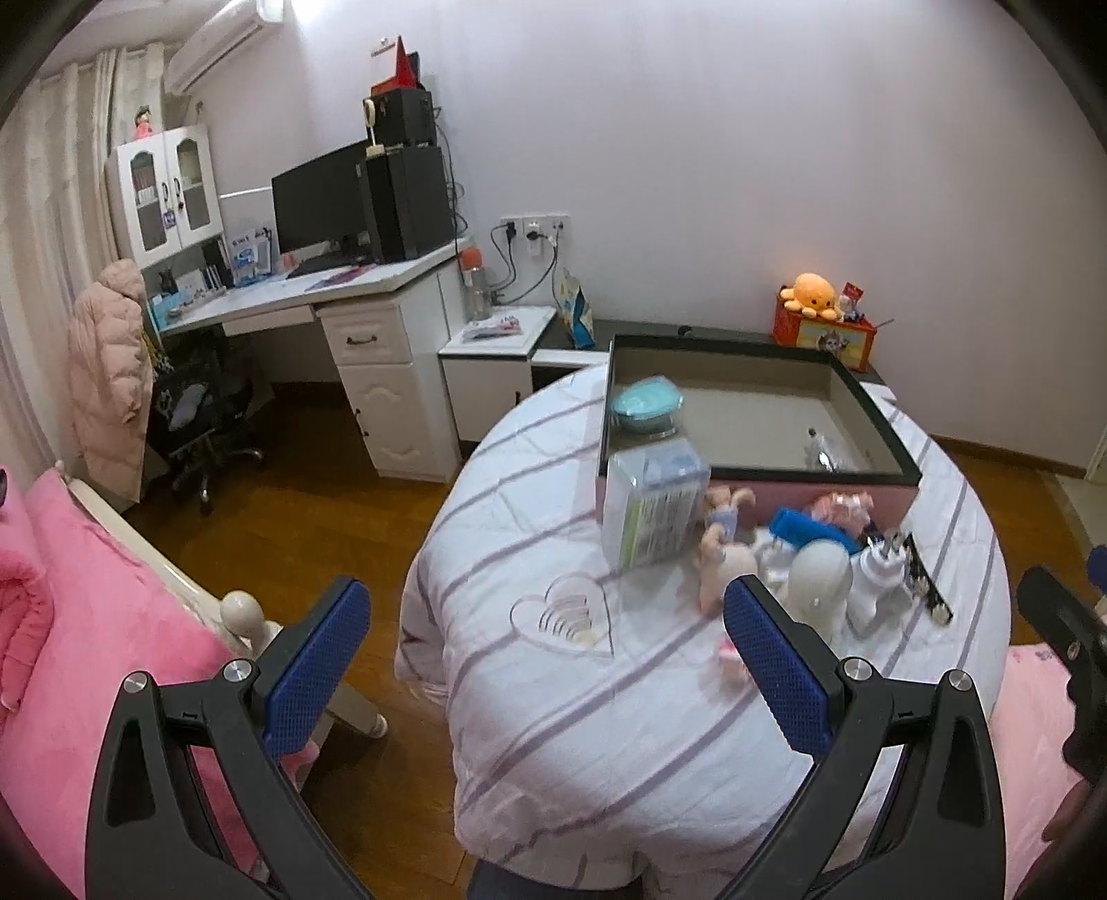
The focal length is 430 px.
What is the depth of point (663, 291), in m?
1.375
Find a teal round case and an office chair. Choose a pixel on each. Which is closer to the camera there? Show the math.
Teal round case: pixel (647, 406), depth ≈ 38.9 cm
Office chair: pixel (201, 415), depth ≈ 131.7 cm
Depths: 38.9 < 131.7
Closer: teal round case
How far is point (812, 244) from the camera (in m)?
1.116
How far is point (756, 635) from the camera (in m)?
0.086
